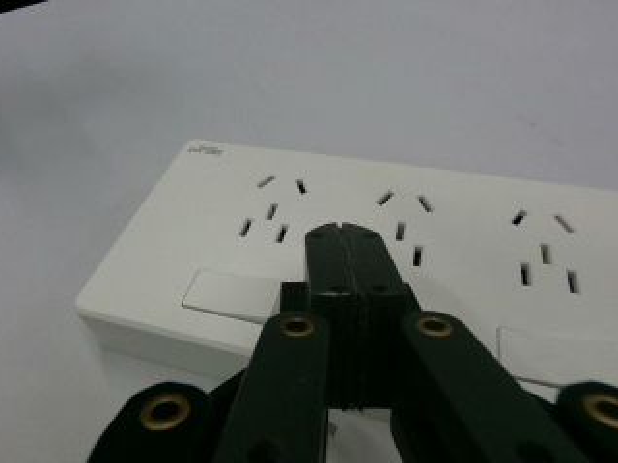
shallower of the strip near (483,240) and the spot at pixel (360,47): The strip near (483,240)
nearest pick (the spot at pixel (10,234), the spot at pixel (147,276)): The spot at pixel (147,276)
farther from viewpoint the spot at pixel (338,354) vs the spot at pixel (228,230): The spot at pixel (228,230)
